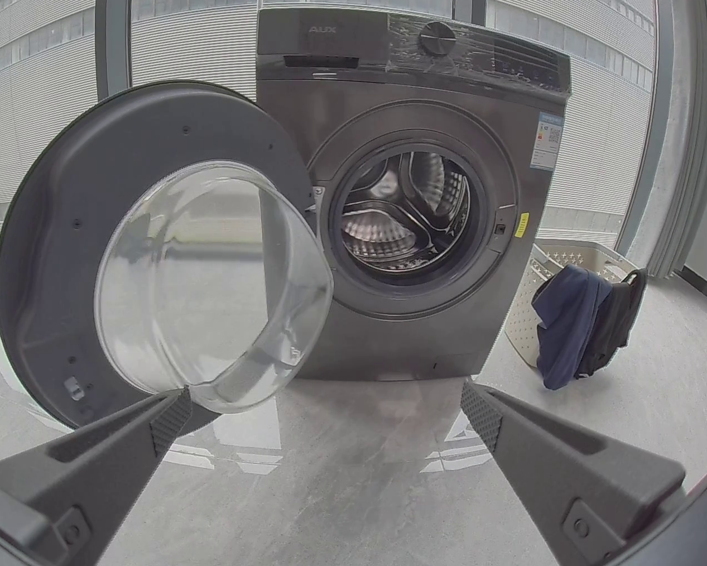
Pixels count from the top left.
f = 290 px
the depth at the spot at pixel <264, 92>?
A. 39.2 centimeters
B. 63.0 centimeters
A.
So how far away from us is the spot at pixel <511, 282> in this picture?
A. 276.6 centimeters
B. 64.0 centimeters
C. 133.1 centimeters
B.
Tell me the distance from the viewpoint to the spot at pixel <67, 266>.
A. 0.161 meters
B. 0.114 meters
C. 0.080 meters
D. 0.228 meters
A.
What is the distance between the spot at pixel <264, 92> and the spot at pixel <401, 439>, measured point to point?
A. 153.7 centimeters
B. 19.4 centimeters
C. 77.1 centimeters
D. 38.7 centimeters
C.
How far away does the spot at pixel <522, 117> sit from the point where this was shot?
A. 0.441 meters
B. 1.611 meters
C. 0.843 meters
A.
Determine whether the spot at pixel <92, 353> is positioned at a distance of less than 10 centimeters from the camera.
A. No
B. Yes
A.
